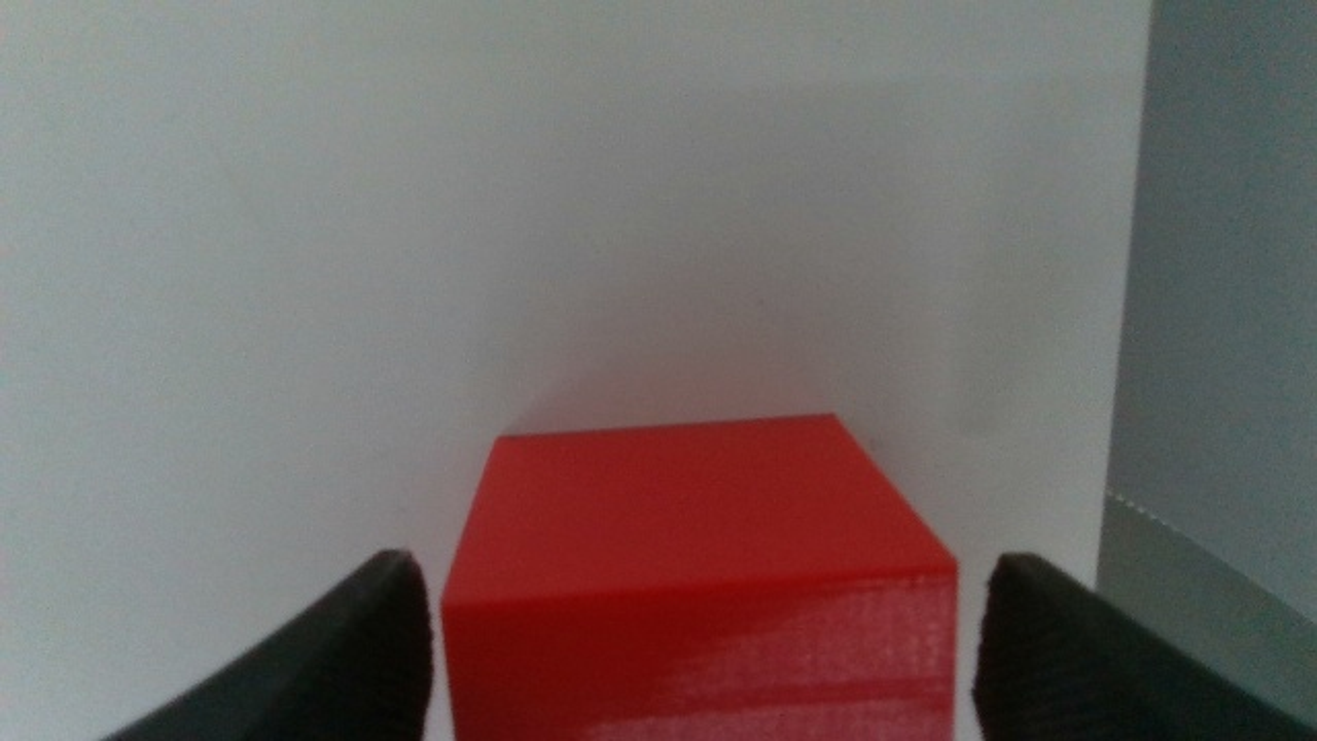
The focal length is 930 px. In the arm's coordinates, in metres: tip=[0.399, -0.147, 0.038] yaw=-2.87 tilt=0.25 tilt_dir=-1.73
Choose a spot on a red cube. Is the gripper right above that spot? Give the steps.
Red cube: at (690, 556)
Going straight down, the gripper lands at: (702, 625)
Offset right in the image ≈ -0.004 m
Offset up in the image ≈ 0.016 m
Image right, in the arm's axes = (cos(yaw), sin(yaw)) = (cos(-2.87), sin(-2.87)) = (-0.963, -0.268)
Image up, in the arm's axes = (-sin(yaw), cos(yaw)) = (0.268, -0.963)
Move = offset right · image right + offset up · image up = -0.004 · (-0.963, -0.268) + 0.016 · (0.268, -0.963) = (0.008, -0.014) m
Goal = tip + move = (0.399, -0.147) + (0.008, -0.014) = (0.407, -0.161) m
Length of the move = √(0.008² + (-0.014)²) = 0.016 m
Lined up (within 0.02 m)? 0.016 < 0.02, so yes
